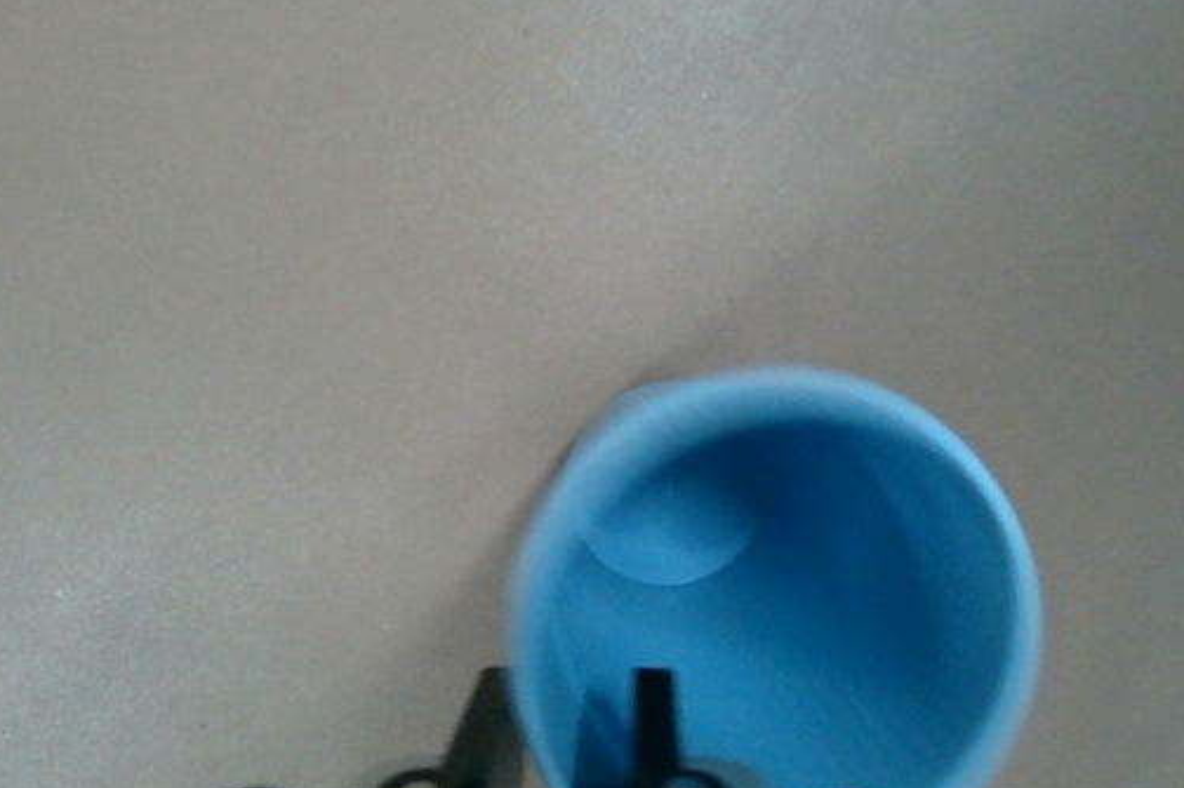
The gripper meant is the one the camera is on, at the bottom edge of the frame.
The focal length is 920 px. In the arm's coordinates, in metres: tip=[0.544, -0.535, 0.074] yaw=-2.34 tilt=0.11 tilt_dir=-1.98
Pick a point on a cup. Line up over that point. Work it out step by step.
Cup: at (777, 535)
Where the gripper would land: (573, 759)
Gap right in the picture ≈ 0.053 m
Gap up in the picture ≈ 0.028 m
Picture right, in the arm's axes = (cos(yaw), sin(yaw)) = (cos(-2.34), sin(-2.34)) = (-0.696, -0.718)
Picture up, in the arm's axes = (-sin(yaw), cos(yaw)) = (0.718, -0.696)
Move = gap right × picture right + gap up × picture up = 0.053 × (-0.696, -0.718) + 0.028 × (0.718, -0.696) = (-0.017, -0.058) m
Target = tip + move = (0.544, -0.535) + (-0.017, -0.058) = (0.527, -0.593) m
Distance to move = √((-0.017)² + (-0.058)²) = 0.060 m
Already lined up (within 0.02 m)? 0.060 ≥ 0.02, so no
